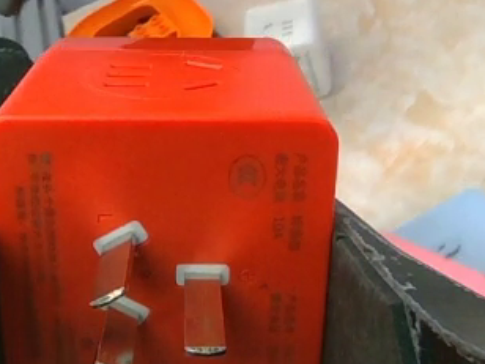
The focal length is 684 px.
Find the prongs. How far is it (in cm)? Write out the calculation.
Position in the image: (200, 309)
Endpoints: (202, 265), (202, 355)
Apparent size = 355 - 265 = 90 px
True size: about 1.5 cm
Depth = focal length * true size / apparent size = 684 * 1.5 / 90 = 11.4 cm
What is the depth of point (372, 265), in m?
0.101
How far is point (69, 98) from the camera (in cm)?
11.8
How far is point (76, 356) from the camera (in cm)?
12.1
